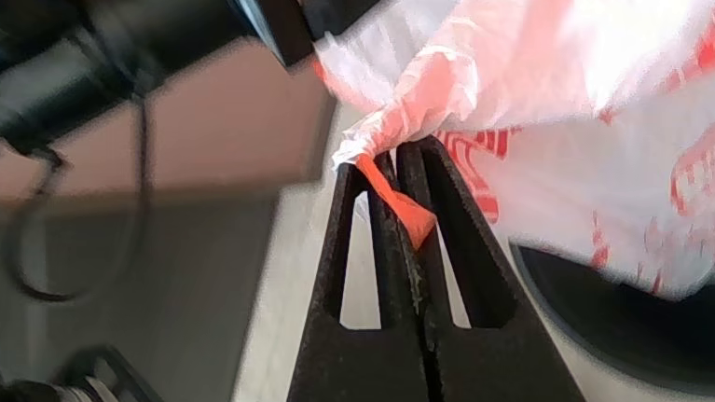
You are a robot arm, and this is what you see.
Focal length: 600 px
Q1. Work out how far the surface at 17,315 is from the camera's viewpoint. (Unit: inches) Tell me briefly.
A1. The distance from the camera to the surface at 17,315 is 39.6 inches.

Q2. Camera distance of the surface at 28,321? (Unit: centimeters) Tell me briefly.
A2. The estimated depth of the surface at 28,321 from the camera is 102.8 centimeters.

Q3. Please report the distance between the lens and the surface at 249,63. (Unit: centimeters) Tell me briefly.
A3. The distance from the camera to the surface at 249,63 is 76.0 centimeters.

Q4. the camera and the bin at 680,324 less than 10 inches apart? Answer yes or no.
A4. No.

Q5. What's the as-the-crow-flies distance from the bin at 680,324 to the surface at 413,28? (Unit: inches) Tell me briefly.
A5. The real-world distance between the bin at 680,324 and the surface at 413,28 is approximately 12.7 inches.

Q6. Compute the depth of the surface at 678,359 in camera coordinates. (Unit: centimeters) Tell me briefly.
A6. From the lens, the surface at 678,359 is about 42.3 centimeters away.

